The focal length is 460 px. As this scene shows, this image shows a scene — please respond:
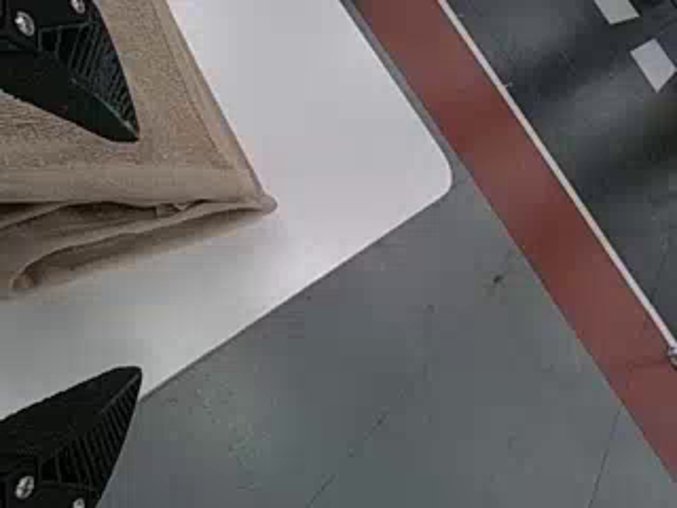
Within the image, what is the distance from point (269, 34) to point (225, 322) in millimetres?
258

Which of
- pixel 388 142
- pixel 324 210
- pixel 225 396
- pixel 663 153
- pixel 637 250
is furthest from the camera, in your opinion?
pixel 663 153

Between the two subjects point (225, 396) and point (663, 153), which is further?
point (663, 153)

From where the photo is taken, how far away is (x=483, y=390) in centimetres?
162.1

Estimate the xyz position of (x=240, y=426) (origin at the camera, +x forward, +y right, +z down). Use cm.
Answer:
(108.4, -23.5, 41.1)

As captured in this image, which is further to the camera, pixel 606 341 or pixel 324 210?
pixel 606 341

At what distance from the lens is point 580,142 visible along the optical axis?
3133 mm

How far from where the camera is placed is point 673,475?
6.988 feet

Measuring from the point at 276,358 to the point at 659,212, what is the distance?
11.430 feet

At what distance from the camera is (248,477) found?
105.6 cm

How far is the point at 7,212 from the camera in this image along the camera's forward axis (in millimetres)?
207

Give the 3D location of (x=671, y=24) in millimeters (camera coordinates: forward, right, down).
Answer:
(7803, 5538, -3824)

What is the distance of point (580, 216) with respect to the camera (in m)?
2.67

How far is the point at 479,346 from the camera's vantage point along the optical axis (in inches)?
66.96

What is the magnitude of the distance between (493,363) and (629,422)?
90.5 centimetres

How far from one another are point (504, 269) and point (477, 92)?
1.08 metres

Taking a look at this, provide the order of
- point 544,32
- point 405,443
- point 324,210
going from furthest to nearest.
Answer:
1. point 544,32
2. point 405,443
3. point 324,210

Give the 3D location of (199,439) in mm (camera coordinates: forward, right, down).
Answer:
(1024, -314, 419)

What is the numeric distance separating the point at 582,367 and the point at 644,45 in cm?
566.6

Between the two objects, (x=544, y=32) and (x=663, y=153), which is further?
(x=663, y=153)

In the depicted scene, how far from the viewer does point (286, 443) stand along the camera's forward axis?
1.14 metres

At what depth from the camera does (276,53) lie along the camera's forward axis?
381 mm

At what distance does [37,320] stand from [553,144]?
10.081 feet
